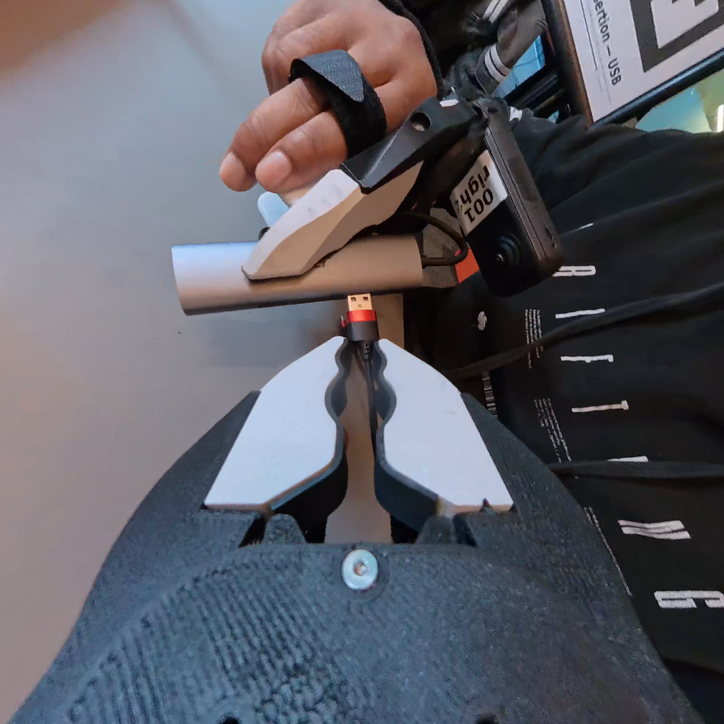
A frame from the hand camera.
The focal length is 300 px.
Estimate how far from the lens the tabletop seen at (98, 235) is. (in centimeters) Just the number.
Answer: 15
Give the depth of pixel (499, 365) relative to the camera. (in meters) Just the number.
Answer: 0.28
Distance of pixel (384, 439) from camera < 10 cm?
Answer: Yep.
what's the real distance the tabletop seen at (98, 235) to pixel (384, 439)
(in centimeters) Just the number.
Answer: 18
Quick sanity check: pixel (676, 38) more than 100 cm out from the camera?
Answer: Nope.
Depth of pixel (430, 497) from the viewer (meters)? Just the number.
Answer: 0.07
